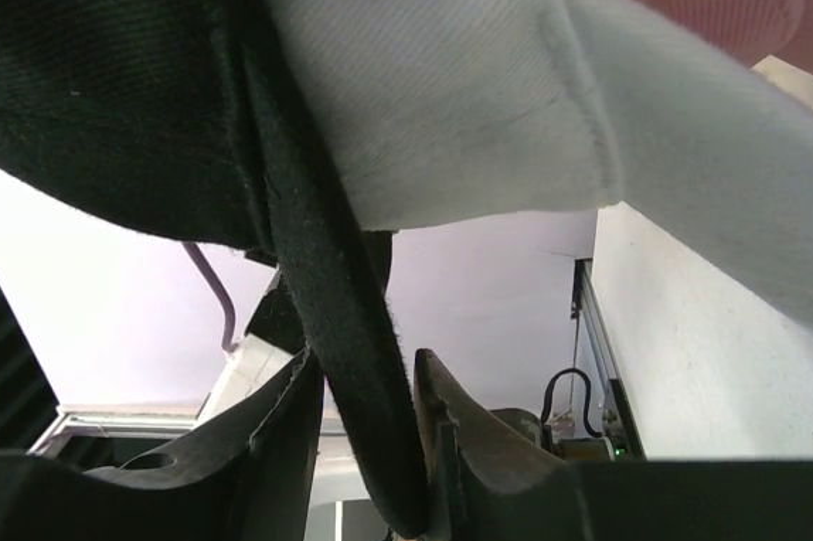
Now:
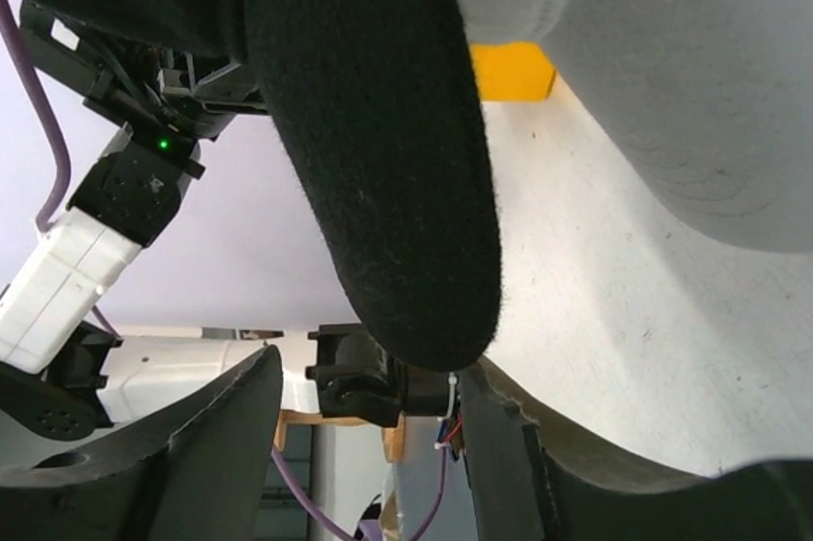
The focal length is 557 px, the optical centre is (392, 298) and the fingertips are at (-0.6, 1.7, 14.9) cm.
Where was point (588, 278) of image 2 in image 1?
[746, 365]
